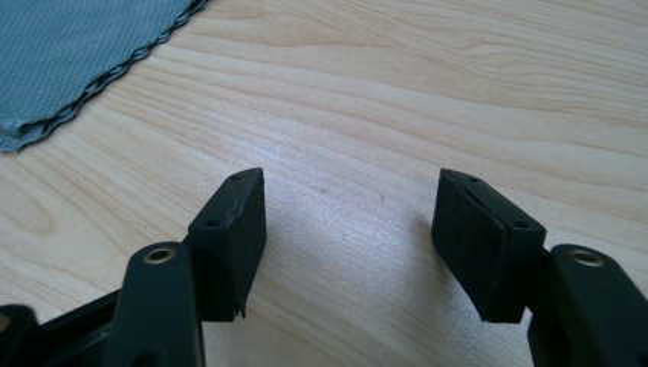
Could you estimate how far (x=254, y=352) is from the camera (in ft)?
0.298

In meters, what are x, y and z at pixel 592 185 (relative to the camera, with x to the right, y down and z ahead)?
(0.095, 0.001, 0.117)

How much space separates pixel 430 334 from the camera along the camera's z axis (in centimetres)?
9.3

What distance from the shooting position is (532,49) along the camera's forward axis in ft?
0.498

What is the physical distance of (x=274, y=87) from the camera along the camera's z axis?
13.9 cm

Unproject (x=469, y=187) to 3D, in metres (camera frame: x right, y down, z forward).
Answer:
(0.036, 0.001, 0.082)

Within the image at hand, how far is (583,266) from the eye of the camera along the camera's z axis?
0.062 metres

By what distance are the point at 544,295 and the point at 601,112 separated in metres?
0.110

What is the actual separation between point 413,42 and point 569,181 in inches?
3.44

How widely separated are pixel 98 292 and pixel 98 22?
0.134 meters

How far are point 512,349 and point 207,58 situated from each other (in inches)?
6.16

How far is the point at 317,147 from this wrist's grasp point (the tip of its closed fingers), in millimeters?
26

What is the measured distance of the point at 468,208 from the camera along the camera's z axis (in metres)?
0.078

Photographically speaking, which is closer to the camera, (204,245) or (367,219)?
(204,245)

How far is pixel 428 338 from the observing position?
0.092 metres

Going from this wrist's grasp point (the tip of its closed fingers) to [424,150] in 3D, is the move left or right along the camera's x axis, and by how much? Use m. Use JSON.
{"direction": "right", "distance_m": 0.029}

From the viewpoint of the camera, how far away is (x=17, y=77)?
142mm

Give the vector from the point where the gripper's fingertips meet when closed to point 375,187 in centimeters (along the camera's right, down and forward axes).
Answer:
(0.9, -0.5, 0.4)

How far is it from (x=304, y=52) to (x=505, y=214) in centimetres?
11.4

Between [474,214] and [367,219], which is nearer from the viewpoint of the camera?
[474,214]

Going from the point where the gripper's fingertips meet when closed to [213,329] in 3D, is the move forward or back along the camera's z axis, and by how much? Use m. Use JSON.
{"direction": "back", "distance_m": 0.019}

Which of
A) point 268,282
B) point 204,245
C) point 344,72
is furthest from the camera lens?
point 344,72

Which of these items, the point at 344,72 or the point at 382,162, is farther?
the point at 344,72

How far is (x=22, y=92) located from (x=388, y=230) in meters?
0.159

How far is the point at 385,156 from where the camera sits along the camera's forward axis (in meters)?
0.122

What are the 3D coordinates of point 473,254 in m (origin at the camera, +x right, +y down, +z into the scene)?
(0.034, 0.016, 0.076)

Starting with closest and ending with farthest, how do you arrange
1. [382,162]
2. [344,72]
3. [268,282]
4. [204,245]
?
[204,245] → [268,282] → [382,162] → [344,72]
